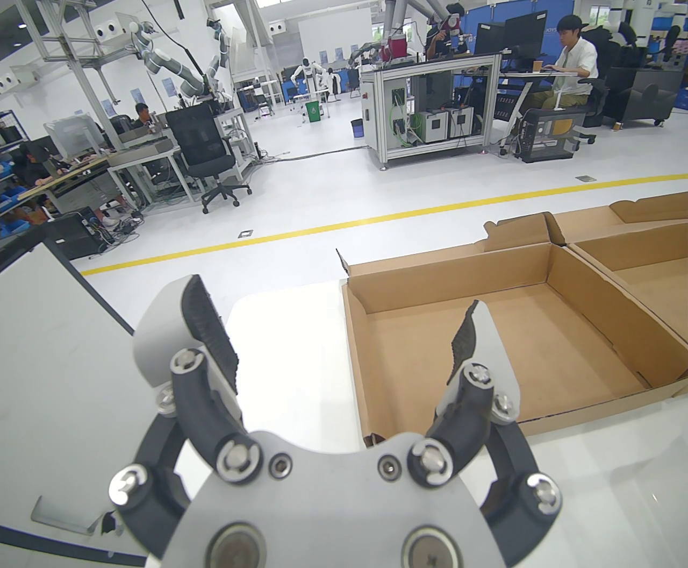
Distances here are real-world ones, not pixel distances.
Between the spot at (234, 176) and the spot at (115, 39), what's the distance?

2.4 m

Find out if the spot at (522, 83) is farther than 1 m from the camera
(Y/N)

Y

At what distance from the camera does the spot at (320, 76) appear?

5.5 m

How far away from the viewer does the spot at (234, 176) sit?

3.4 m

In this picture, how far from the camera is the spot at (133, 171)?

3.4 m

